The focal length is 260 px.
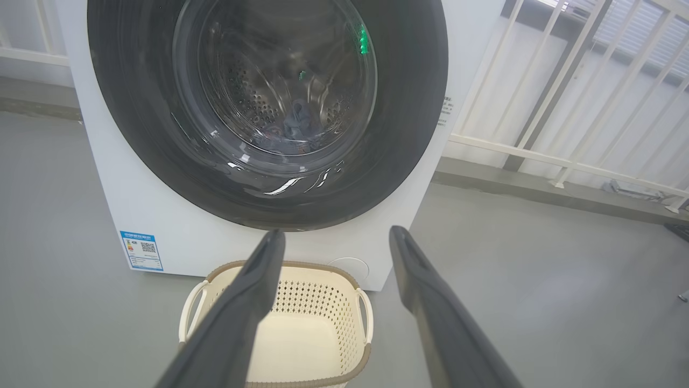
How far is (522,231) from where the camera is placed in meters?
1.100

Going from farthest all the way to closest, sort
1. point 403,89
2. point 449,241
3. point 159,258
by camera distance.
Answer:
point 449,241 → point 159,258 → point 403,89

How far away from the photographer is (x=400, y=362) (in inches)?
20.62

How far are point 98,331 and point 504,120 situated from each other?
166.7cm

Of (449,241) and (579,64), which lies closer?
(449,241)

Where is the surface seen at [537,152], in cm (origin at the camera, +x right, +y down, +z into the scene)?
(112.1, -22.4, 149.8)

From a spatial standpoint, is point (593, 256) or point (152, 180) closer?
point (152, 180)

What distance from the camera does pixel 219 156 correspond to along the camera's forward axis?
425 mm

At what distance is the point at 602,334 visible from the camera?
69.3 centimetres

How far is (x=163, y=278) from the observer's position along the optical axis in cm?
56.7

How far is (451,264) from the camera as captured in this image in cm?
82.7

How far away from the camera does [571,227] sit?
1239mm

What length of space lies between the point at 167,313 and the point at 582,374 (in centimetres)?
92.9

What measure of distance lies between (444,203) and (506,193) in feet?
1.729

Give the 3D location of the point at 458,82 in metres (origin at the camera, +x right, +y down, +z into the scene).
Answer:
(0.172, -0.164, 0.393)

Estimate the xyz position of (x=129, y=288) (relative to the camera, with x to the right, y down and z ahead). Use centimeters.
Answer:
(-44.9, 20.4, 53.0)

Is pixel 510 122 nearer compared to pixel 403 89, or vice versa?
pixel 403 89

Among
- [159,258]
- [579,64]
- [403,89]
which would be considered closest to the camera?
[403,89]

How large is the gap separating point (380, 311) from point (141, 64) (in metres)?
0.642

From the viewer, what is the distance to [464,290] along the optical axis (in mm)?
739

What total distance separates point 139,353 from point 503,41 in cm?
161.2

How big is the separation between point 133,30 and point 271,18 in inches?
6.84

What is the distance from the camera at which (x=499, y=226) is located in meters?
1.099
